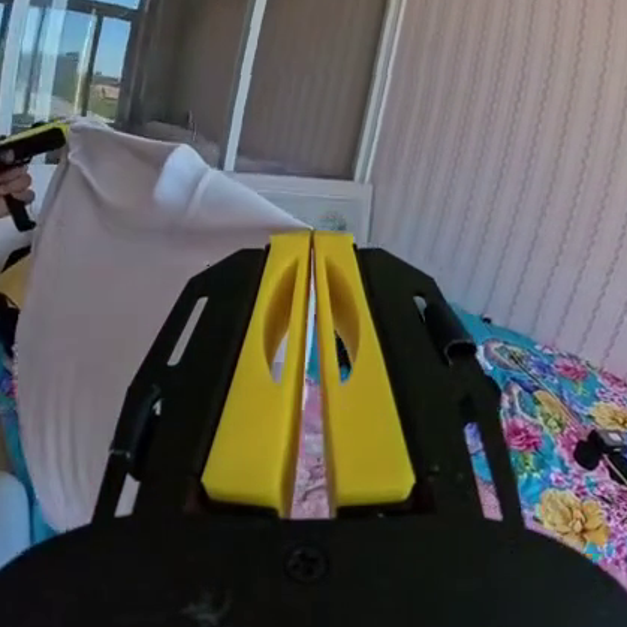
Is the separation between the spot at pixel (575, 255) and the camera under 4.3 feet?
no
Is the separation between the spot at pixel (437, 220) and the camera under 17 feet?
yes
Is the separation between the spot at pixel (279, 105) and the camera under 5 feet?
no
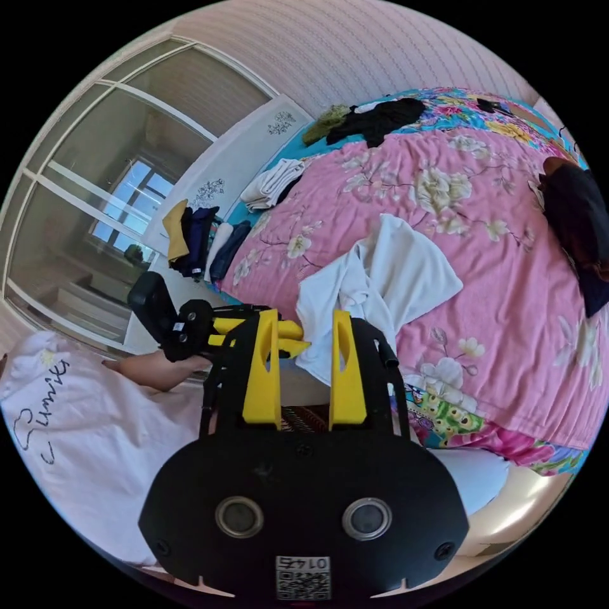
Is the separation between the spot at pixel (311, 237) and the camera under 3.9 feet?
yes
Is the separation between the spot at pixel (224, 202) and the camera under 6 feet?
yes
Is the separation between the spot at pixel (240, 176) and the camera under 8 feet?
yes
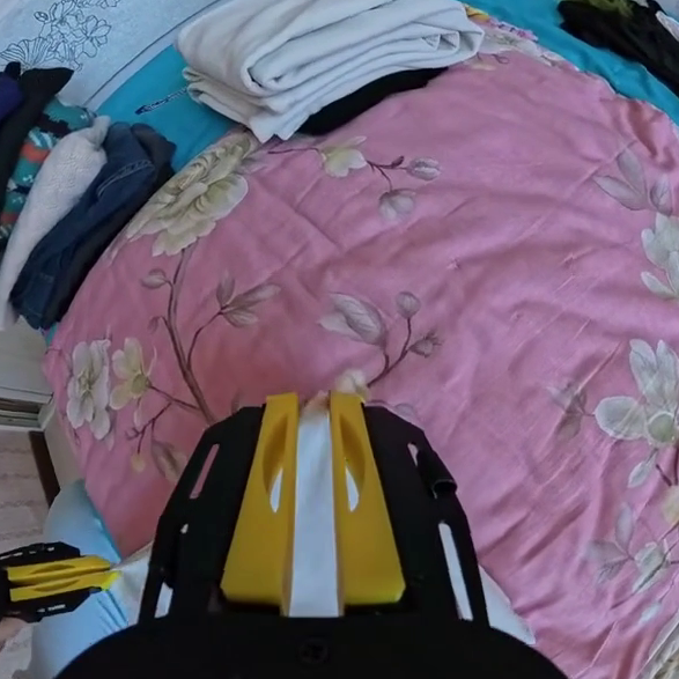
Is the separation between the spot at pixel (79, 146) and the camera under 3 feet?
yes
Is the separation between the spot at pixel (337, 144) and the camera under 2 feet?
yes
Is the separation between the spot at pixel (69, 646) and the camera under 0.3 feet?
no
